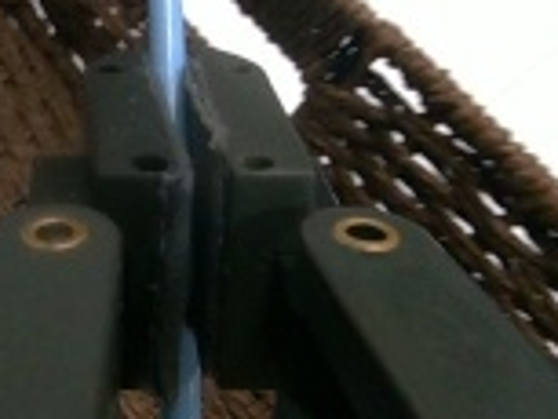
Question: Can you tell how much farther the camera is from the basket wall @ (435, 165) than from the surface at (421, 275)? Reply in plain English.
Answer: That's about 0.145 m.

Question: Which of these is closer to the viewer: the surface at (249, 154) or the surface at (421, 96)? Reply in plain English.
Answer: The surface at (249, 154) is closer to the camera.

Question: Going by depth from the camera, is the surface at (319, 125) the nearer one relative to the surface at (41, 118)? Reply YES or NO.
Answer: YES.

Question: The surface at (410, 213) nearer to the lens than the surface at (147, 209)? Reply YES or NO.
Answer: NO.

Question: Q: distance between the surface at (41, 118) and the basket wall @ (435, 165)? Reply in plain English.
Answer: They're about 0.141 m apart.

